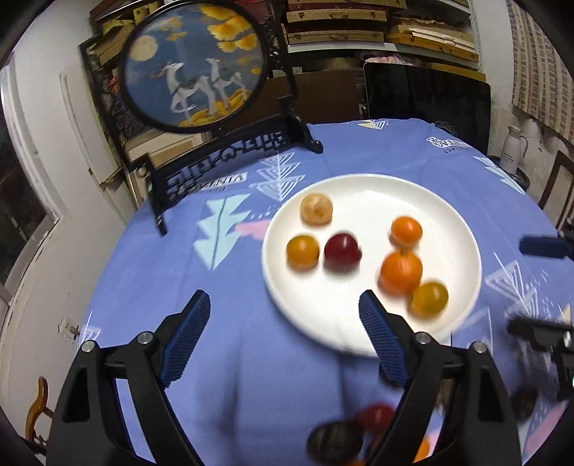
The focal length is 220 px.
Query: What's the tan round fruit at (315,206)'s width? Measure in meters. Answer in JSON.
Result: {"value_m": 0.041}
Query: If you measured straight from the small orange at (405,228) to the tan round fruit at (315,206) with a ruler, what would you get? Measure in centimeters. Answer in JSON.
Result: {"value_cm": 11.2}
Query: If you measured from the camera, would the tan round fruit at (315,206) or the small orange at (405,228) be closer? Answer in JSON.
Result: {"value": "small orange"}
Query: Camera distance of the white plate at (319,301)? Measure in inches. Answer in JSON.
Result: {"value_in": 8.3}
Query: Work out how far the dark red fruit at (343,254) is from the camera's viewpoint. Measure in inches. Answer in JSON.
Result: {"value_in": 8.3}
